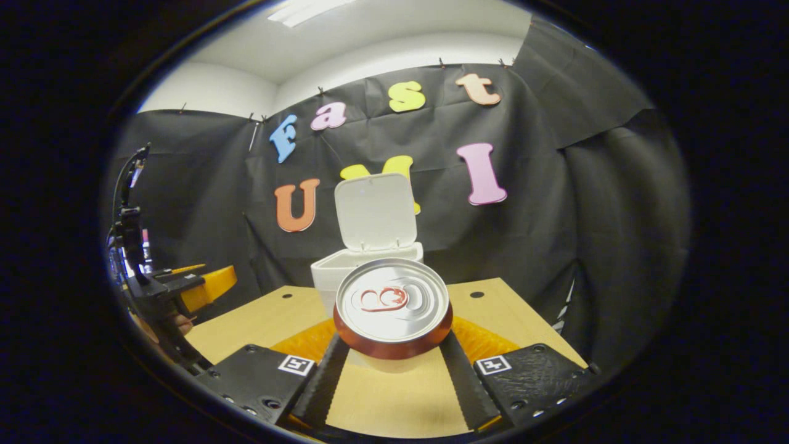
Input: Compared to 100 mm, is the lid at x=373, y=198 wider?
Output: Yes
